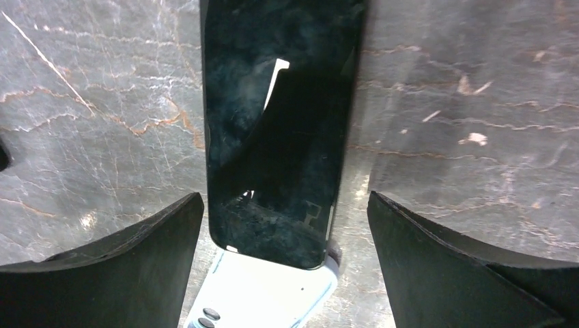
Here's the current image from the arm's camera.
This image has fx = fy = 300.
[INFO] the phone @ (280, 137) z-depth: 6 in
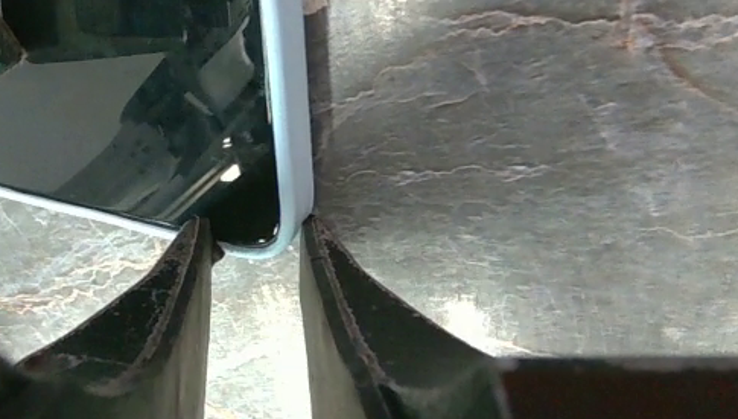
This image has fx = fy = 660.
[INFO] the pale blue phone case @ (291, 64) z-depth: 5 in
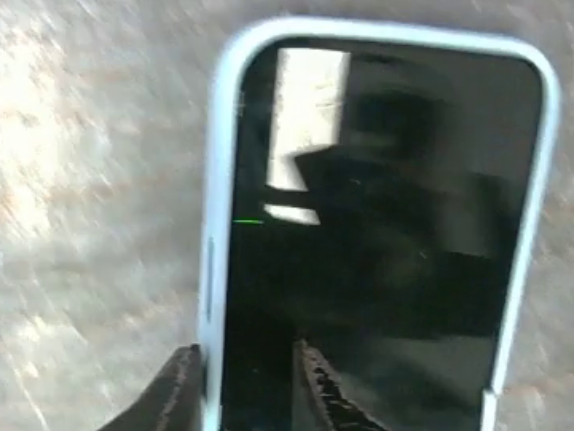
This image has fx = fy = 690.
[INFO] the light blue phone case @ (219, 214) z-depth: 6 in
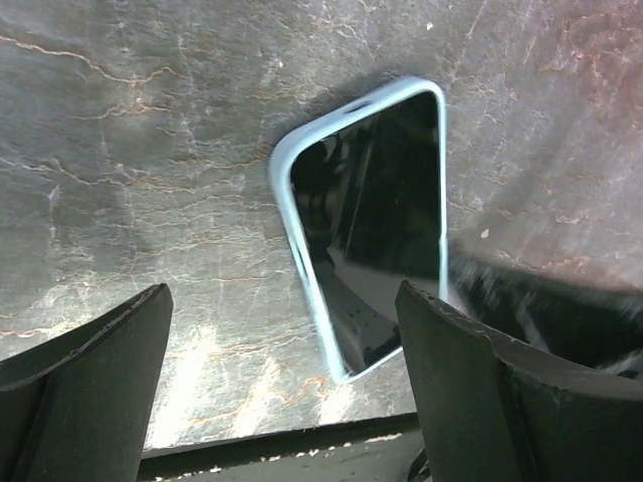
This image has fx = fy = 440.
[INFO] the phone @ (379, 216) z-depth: 8 in
